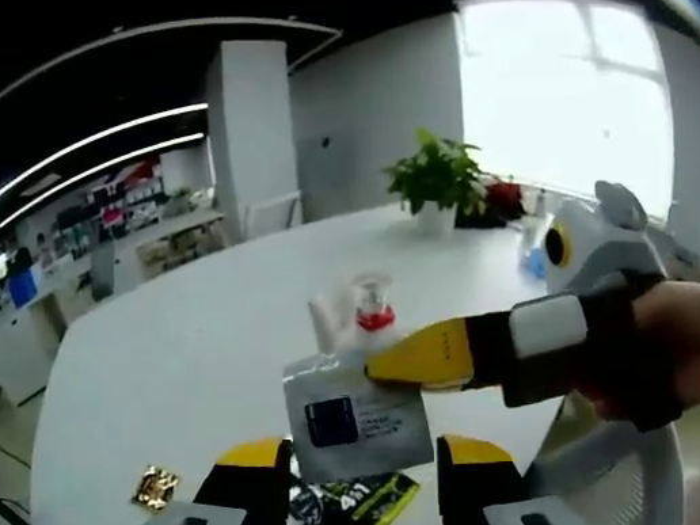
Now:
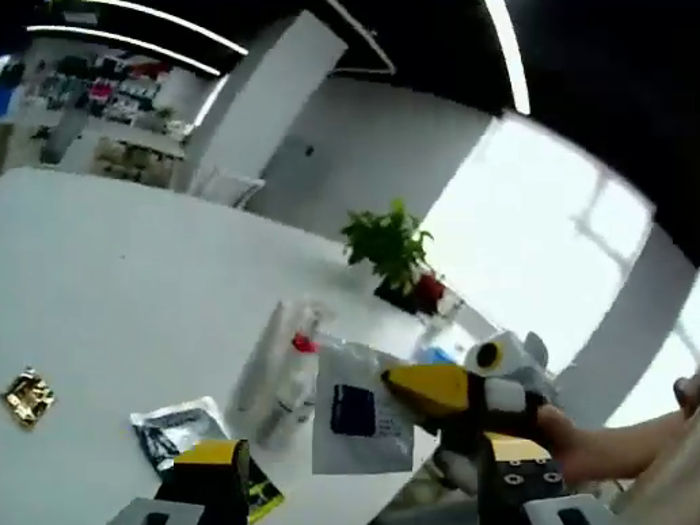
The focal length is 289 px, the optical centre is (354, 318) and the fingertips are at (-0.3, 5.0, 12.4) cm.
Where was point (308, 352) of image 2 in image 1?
[381, 327]
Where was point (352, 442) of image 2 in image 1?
[342, 451]
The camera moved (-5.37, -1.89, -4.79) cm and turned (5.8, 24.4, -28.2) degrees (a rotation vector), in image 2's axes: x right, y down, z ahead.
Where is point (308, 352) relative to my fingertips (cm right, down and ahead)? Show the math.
Match in image 1: (381, 327)
Lens distortion: small
Without the rotation = (381, 327) rotated by (-5.8, -24.4, 28.2) degrees = (243, 338)
Disparity in x = 243 - 308 = -65 px
Pixels from centre = 243 - 354 = -111 px
Depth = (focal length * move right - pixels from centre * move ahead) / disparity = (289 * (-5.37) - (-111) * (-4.79)) / (-65) = (-1551.93 - 531.69) / (-65) = -2083.62 / (-65) = 32.1 cm
Right of the camera = (x - centre x) * depth / focal length = (308 - 354) * 32.1 / 289 = -5.1 cm
Down from the camera = (y - centre y) * depth / focal length = (352 - 318) * 32.1 / 289 = 3.8 cm
From the fingertips = (right, down, depth) - fingertips = (-5.1, 3.8, 32.1) - (-0.3, 5.0, 12.4) = (-4.8, -1.2, 19.7) cm
Is that point where the fingertips would close? no
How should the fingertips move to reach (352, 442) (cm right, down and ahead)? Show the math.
Match in image 1: (342, 451)
Lens distortion: small
Without the rotation = (342, 451) rotated by (-5.8, -24.4, 28.2) degrees = (119, 454)
Disparity in x = 119 - 352 = -233 px
Pixels from centre = 119 - 354 = -235 px
Depth = (focal length * move right - pixels from centre * move ahead) / disparity = (289 * (-5.37) - (-235) * (-4.79)) / (-233) = (-1551.93 - 1125.65) / (-233) = -2677.58 / (-233) = 11.5 cm
Right of the camera: about -0.1 cm
Down from the camera: about 5.3 cm
From the fingertips = (right, down, depth) - fingertips = (-0.1, 5.3, 11.5) - (-0.3, 5.0, 12.4) = (0.2, 0.3, -0.9) cm
Is that point where the fingertips would close? yes
